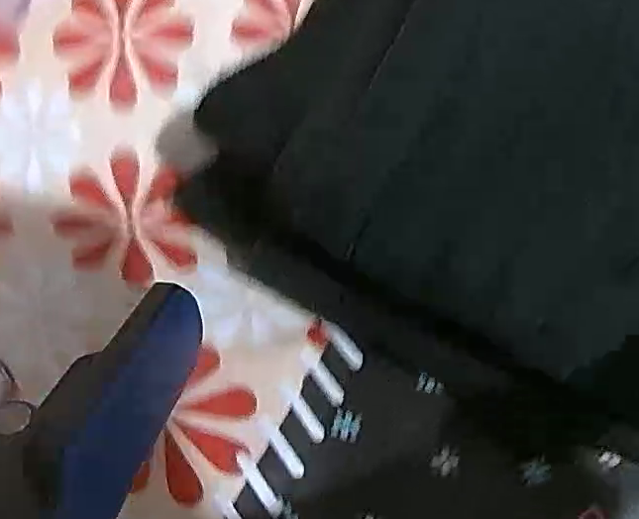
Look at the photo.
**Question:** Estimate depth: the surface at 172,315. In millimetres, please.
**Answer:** 110 millimetres.

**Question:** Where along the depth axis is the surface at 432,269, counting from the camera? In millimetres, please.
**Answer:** 135 millimetres.

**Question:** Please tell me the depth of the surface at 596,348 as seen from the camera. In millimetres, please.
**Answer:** 128 millimetres.

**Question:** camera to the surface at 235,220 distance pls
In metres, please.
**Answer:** 0.153 metres.

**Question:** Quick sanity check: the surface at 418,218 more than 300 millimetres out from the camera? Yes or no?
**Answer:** No.

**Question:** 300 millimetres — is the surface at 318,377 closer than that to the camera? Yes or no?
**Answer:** Yes.

